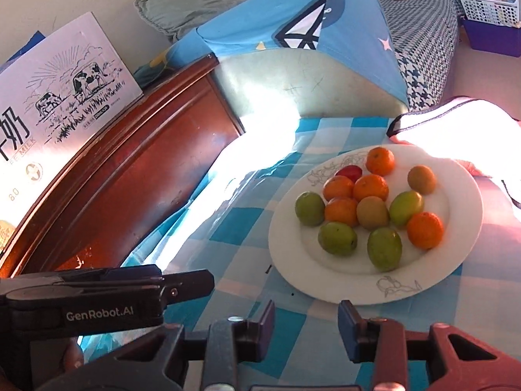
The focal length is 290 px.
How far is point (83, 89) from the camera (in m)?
0.298
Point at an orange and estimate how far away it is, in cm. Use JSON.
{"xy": [425, 228], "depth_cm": 20.6}
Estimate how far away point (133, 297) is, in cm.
11.7
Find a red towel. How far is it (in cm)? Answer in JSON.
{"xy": [496, 146], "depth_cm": 23.5}
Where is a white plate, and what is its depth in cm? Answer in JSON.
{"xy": [328, 278], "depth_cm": 23.1}
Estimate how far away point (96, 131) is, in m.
0.336
